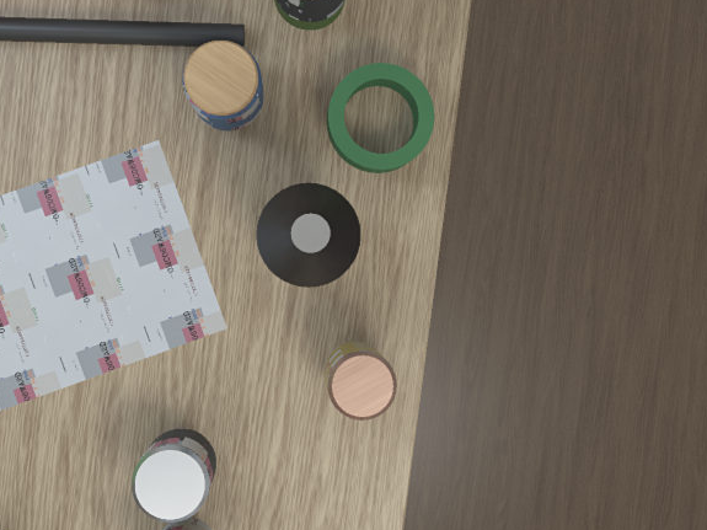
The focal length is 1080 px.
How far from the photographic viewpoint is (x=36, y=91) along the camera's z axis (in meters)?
1.118

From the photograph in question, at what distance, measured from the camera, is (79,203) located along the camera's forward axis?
112.2 centimetres

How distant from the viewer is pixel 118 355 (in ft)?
3.692

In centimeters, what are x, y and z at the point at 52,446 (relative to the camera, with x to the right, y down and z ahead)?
(-31.4, 19.0, 112.2)

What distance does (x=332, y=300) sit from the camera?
113.8cm

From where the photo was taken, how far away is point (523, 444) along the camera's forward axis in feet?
6.856

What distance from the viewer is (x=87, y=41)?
110.2cm

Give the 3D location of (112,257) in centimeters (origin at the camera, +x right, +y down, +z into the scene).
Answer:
(-25.2, -0.8, 112.4)

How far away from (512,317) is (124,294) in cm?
110.8

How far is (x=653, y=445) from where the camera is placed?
2.105 metres

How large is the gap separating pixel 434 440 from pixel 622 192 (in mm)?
605

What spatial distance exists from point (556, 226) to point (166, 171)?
44.46 inches

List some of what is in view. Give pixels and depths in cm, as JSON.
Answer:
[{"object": "can", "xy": [175, 475], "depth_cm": 102.1}, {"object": "jar", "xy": [224, 85], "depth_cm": 101.1}]

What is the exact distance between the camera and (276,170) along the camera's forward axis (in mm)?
1134
